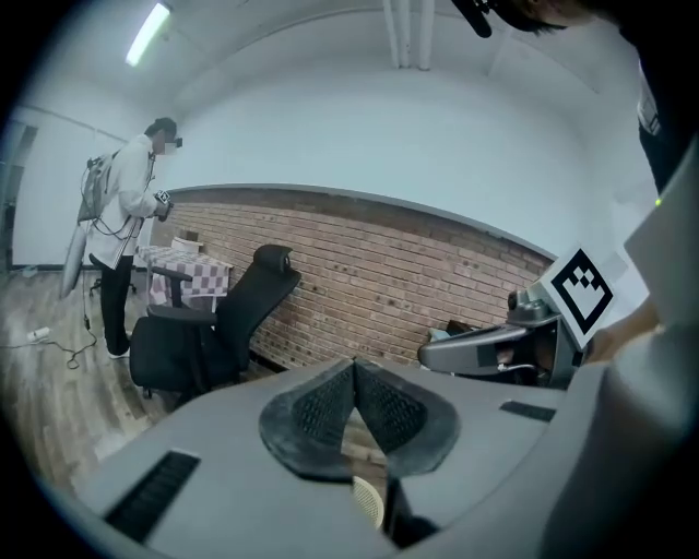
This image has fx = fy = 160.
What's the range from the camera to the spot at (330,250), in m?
Roughly 1.072 m from the viewpoint.
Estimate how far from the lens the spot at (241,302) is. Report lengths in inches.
I'd estimate 32.8 in.
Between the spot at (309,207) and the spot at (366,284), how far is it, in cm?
~66.3 cm
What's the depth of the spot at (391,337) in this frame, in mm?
That's 999 mm.
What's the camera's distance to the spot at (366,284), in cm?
About 102.7 cm from the camera.
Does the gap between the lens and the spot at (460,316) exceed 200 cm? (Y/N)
N
